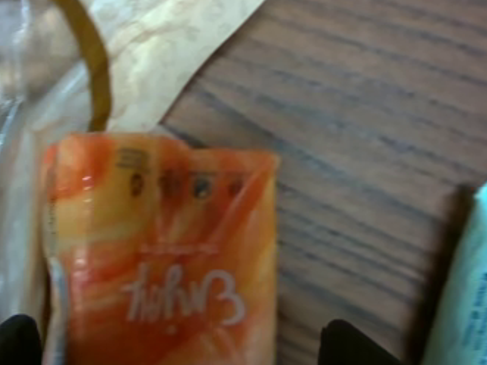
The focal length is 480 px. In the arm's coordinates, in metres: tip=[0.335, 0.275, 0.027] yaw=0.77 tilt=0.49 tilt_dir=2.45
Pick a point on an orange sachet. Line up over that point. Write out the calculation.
Orange sachet: pixel (161, 215)
Spot straight below the gripper: (182, 342)
Gap right in the image ≈ -0.004 m
Gap up in the image ≈ 0.025 m
Image right, in the arm's axes = (cos(yaw), sin(yaw)) = (cos(0.77), sin(0.77)) = (0.718, 0.696)
Image up, in the arm's axes = (-sin(yaw), cos(yaw)) = (-0.696, 0.718)
Move = gap right × image right + gap up × image up = -0.004 × (0.718, 0.696) + 0.025 × (-0.696, 0.718) = (-0.020, 0.015) m
Target = tip + move = (0.335, 0.275) + (-0.020, 0.015) = (0.315, 0.290) m
Distance to move = √((-0.020)² + 0.015²) = 0.025 m
Lined up before the move (within 0.02 m)? 0.025 ≥ 0.02, so no
